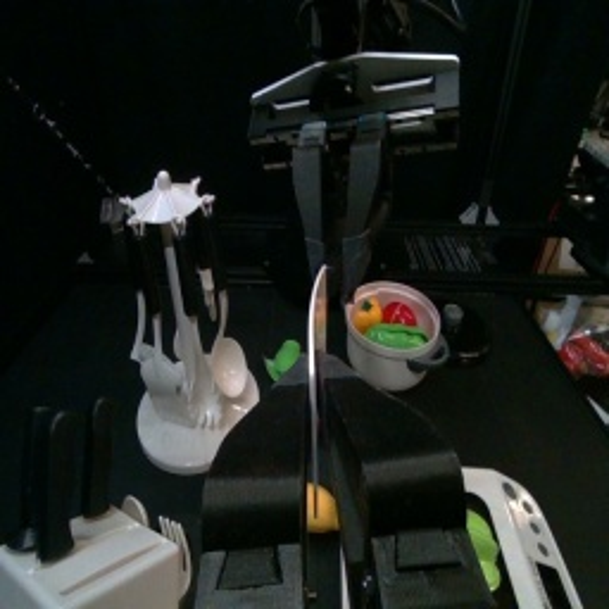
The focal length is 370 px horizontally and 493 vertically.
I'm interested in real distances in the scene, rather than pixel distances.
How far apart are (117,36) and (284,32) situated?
28.1cm

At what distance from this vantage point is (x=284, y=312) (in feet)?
1.771

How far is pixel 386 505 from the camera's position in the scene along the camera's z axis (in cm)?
7.1

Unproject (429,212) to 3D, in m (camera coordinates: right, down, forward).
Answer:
(0.240, -0.138, 0.723)

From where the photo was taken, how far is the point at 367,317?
45.0 cm

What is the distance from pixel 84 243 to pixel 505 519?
66.8cm

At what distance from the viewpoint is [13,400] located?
0.423m

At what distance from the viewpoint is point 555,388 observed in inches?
17.72

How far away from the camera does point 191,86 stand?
64.6 centimetres

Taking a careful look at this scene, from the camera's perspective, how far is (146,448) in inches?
14.43

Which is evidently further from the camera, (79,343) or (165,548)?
(79,343)

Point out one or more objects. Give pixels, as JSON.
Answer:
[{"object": "blade", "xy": [319, 319]}]

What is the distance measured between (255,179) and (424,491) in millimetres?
676

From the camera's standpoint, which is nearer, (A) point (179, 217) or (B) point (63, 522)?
(B) point (63, 522)

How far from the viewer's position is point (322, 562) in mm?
301

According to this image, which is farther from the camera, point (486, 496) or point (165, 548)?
point (486, 496)

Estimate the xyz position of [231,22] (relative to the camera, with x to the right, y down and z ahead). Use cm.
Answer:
(-12.0, -34.9, 60.3)

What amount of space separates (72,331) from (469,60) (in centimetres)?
68.8
